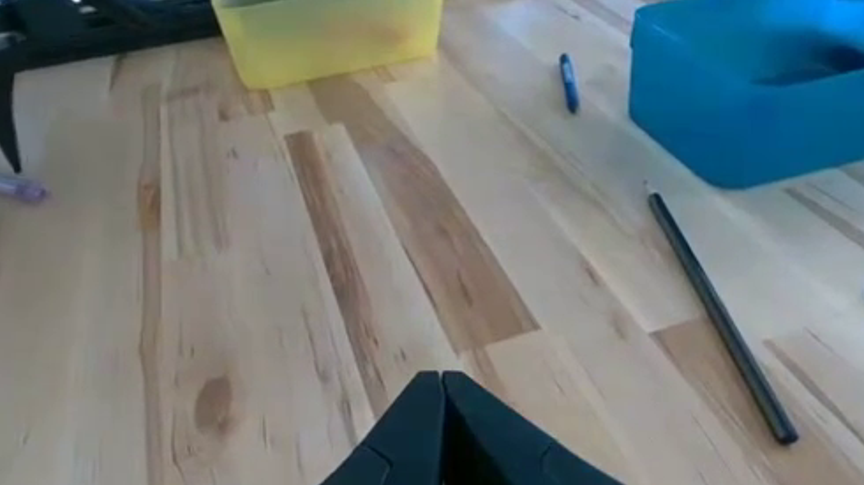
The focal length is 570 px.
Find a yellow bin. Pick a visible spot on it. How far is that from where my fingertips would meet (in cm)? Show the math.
Where the fingertips would meet: pixel (447, 395), depth ~ 10.9 cm
Yellow bin: pixel (328, 22), depth ~ 44.0 cm
Forward = object depth - fingertip depth = 44.0 - 10.9 = 33.1 cm
Right of the fingertips ~ -5.9 cm
Down from the fingertips ~ -23.2 cm
Distance = sqrt(forward**2 + right**2 + down**2) = sqrt(33.1**2 + (-5.9)**2 + (-23.2)**2) = 40.8 cm
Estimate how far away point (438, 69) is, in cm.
46.9
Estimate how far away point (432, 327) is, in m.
0.273
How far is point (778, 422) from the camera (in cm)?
22.1
